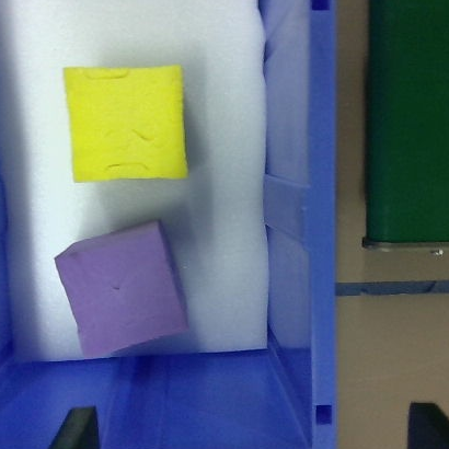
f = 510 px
<question>If a hook dragged the purple block at (123, 288) horizontally until it lined up with the picture's centre, would it move left or right?</question>
<answer>right</answer>
<question>If only the right half of the picture were blacked out, would the yellow block at (127, 122) be mostly blacked out too?</question>
<answer>no</answer>
<question>Looking from the bottom of the picture upward, is the yellow block at (127, 122) seen later than the purple block at (123, 288)?</question>
<answer>yes</answer>
